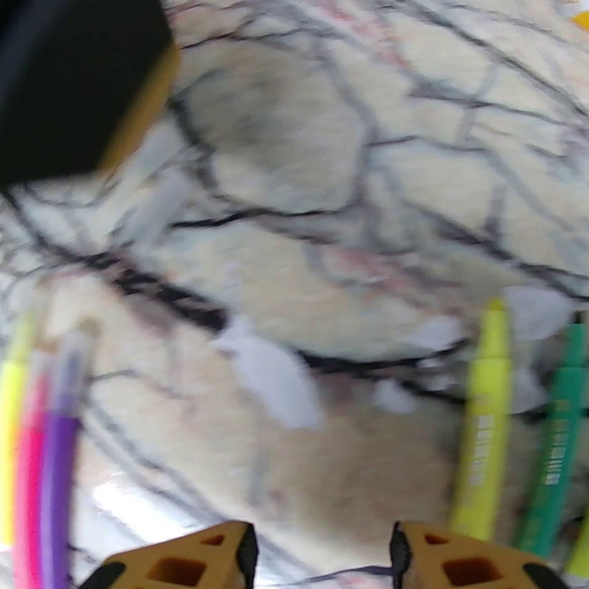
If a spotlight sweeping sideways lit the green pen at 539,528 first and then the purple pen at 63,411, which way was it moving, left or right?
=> left
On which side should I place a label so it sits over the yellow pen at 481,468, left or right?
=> right
